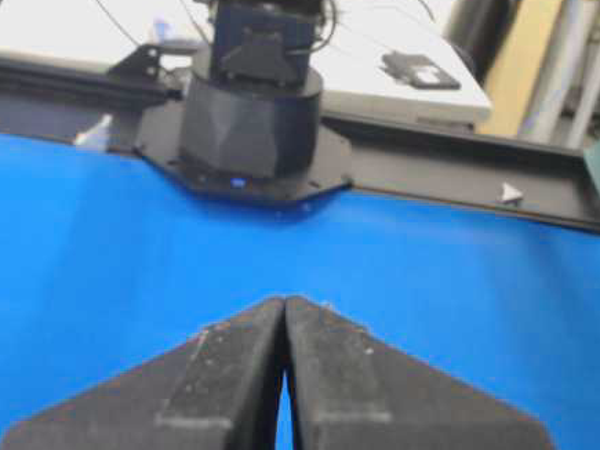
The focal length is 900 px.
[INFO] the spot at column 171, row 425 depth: 90 mm
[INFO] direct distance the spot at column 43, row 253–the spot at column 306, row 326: 562 mm
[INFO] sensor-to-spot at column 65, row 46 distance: 1068 mm
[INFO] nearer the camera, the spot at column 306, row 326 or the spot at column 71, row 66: The spot at column 306, row 326
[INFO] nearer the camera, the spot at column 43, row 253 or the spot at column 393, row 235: The spot at column 43, row 253
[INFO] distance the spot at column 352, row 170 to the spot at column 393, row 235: 133 mm
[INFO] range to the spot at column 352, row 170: 892 mm
